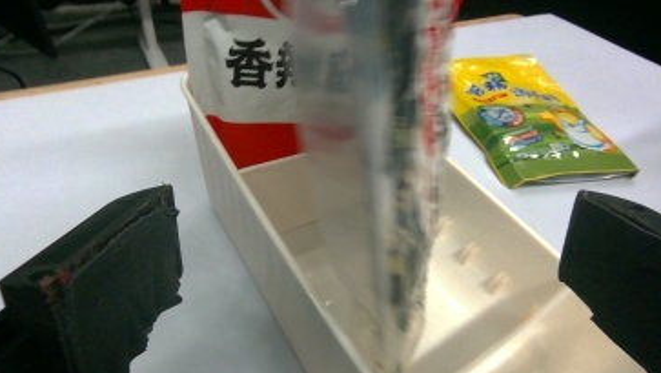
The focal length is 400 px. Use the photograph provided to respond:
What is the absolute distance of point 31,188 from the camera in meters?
0.264

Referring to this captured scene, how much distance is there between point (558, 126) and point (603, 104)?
0.144 meters

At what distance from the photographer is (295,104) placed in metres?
0.229

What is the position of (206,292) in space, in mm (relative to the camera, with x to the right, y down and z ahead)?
(-71, 60, 225)

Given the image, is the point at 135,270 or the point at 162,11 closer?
the point at 135,270

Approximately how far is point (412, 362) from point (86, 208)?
0.224m

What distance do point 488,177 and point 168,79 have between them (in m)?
0.307

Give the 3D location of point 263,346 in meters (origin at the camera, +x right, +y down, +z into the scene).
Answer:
(-0.035, 0.084, 0.207)

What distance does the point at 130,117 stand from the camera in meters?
0.331

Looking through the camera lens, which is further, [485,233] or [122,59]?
[122,59]

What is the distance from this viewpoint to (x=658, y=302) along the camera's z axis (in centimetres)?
6.8

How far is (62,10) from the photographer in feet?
5.860

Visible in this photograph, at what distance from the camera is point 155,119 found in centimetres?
33.3

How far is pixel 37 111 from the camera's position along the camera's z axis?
0.321 metres

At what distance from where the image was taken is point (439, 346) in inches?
8.49

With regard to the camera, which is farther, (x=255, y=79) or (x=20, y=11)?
(x=20, y=11)

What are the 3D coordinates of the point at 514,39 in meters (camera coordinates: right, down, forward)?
(0.260, -0.209, 0.556)

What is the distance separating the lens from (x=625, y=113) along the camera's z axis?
0.439 meters

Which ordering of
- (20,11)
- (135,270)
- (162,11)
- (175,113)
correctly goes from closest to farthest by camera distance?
(135,270)
(175,113)
(20,11)
(162,11)

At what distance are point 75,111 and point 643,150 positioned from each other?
528 mm

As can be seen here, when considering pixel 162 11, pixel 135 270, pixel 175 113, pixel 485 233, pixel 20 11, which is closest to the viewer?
pixel 135 270

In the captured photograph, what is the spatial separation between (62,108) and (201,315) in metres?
0.233

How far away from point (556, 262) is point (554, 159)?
0.153 metres
